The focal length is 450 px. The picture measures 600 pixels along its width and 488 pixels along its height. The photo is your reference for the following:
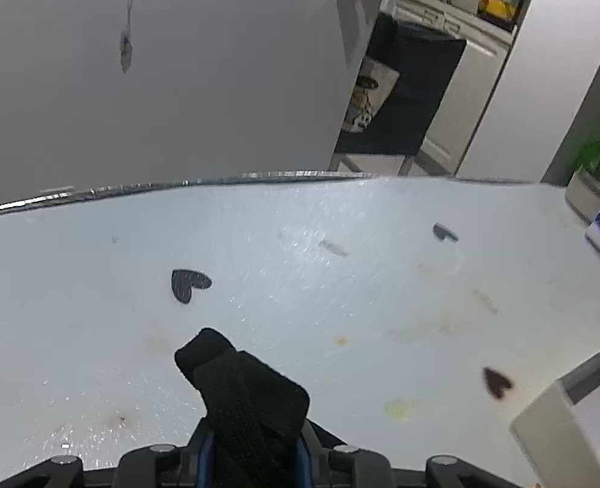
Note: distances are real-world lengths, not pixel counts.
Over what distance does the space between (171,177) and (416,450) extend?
3.096ft

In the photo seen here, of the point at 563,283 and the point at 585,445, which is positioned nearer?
the point at 585,445

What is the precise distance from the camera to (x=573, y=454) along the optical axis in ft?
0.69

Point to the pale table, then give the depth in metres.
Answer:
(14,337), 0.214 metres

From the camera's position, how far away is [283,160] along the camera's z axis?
3.900 feet

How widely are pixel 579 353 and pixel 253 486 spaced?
1.172 ft

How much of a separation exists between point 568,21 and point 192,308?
1.98 m

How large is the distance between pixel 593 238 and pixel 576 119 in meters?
1.36

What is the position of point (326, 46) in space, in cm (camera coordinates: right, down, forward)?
(7.2, -48.3, 102.3)

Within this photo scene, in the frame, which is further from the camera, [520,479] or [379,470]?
[520,479]

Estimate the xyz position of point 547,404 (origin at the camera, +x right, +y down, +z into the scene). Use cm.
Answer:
(15.5, 9.0, 23.3)

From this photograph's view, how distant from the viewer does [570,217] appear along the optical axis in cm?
59.5

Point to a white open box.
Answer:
(558, 416)

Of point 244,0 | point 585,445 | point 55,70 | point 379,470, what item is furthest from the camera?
point 244,0

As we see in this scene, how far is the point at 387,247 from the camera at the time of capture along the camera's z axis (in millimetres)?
378

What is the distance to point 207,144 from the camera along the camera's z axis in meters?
1.04

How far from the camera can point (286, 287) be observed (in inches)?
12.00

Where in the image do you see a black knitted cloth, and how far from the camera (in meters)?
[249,416], 0.124 meters

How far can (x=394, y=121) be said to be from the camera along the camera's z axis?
1342 mm

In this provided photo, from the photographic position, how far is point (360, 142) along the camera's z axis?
134.8 centimetres
